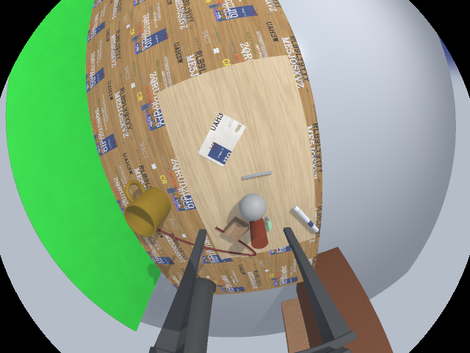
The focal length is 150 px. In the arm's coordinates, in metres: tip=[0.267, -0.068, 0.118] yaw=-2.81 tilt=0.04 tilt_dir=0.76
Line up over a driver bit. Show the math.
Driver bit: pixel (258, 174)
Spot straight below the gripper: (242, 172)
Error right in the picture ~ 0.029 m
Error up in the picture ~ -0.002 m
Picture right, in the arm's axes = (cos(yaw), sin(yaw)) = (cos(-2.81), sin(-2.81)) = (-0.946, -0.326)
Picture up, in the arm's axes = (-sin(yaw), cos(yaw)) = (0.326, -0.946)
Move = error right * picture right + error up * picture up = 0.029 * (-0.946, -0.326) + (-0.002) * (0.326, -0.946) = (-0.028, -0.008) m
New position = tip + move = (0.267, -0.068) + (-0.028, -0.008) = (0.239, -0.076) m
Length of the move = sqrt((-0.028)**2 + (-0.008)**2) = 0.029 m
Lined up already (within 0.02 m)? 0.029 >= 0.02, so no
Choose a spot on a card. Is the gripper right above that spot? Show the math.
Card: pixel (222, 139)
Spot straight below the gripper: (242, 172)
Error right in the picture ~ -0.038 m
Error up in the picture ~ 0.063 m
Picture right, in the arm's axes = (cos(yaw), sin(yaw)) = (cos(-2.81), sin(-2.81)) = (-0.946, -0.326)
Picture up, in the arm's axes = (-sin(yaw), cos(yaw)) = (0.326, -0.946)
Move = error right * picture right + error up * picture up = -0.038 * (-0.946, -0.326) + 0.063 * (0.326, -0.946) = (0.056, -0.047) m
New position = tip + move = (0.267, -0.068) + (0.056, -0.047) = (0.323, -0.115) m
Length of the move = sqrt(0.056**2 + (-0.047)**2) = 0.073 m
Lined up (within 0.02 m)? 0.073 >= 0.02, so no
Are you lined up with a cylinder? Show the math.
Cylinder: pixel (258, 234)
Spot straight below the gripper: (242, 172)
Error right in the picture ~ 0.030 m
Error up in the picture ~ -0.098 m
Picture right, in the arm's axes = (cos(yaw), sin(yaw)) = (cos(-2.81), sin(-2.81)) = (-0.946, -0.326)
Picture up, in the arm's axes = (-sin(yaw), cos(yaw)) = (0.326, -0.946)
Move = error right * picture right + error up * picture up = 0.030 * (-0.946, -0.326) + (-0.098) * (0.326, -0.946) = (-0.060, 0.083) m
New position = tip + move = (0.267, -0.068) + (-0.060, 0.083) = (0.207, 0.015) m
Length of the move = sqrt((-0.060)**2 + 0.083**2) = 0.102 m
Lined up (within 0.02 m)? 0.102 >= 0.02, so no
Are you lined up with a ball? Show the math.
Ball: pixel (252, 207)
Spot straight below the gripper: (242, 172)
Error right in the picture ~ 0.017 m
Error up in the picture ~ -0.046 m
Picture right, in the arm's axes = (cos(yaw), sin(yaw)) = (cos(-2.81), sin(-2.81)) = (-0.946, -0.326)
Picture up, in the arm's axes = (-sin(yaw), cos(yaw)) = (0.326, -0.946)
Move = error right * picture right + error up * picture up = 0.017 * (-0.946, -0.326) + (-0.046) * (0.326, -0.946) = (-0.031, 0.038) m
New position = tip + move = (0.267, -0.068) + (-0.031, 0.038) = (0.236, -0.030) m
Length of the move = sqrt((-0.031)**2 + 0.038**2) = 0.049 m
Lined up (within 0.02 m)? 0.049 >= 0.02, so no
